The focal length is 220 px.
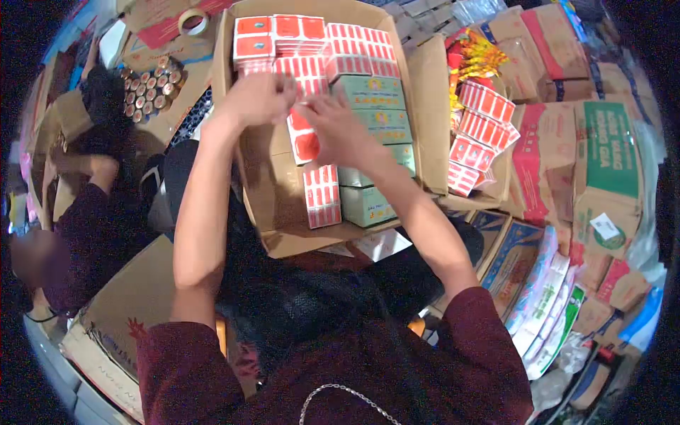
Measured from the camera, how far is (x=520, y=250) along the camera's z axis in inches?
24.26

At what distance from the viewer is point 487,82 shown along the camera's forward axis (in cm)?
39.3

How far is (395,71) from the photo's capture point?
389 mm

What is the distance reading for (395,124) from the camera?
406mm

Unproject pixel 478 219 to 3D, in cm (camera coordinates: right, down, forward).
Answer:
(61.8, 2.5, 83.6)

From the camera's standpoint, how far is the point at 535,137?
0.468 m

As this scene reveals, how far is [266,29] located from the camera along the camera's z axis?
291 mm

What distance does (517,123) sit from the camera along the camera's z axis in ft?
1.800

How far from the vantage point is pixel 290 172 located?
480 mm

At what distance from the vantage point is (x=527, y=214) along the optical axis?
2.083ft

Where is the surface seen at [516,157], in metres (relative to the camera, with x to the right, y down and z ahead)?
(0.564, -0.179, 0.511)

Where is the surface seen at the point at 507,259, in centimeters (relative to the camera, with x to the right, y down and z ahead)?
(65.0, 17.9, 65.2)

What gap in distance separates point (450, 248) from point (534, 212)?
26.27 inches
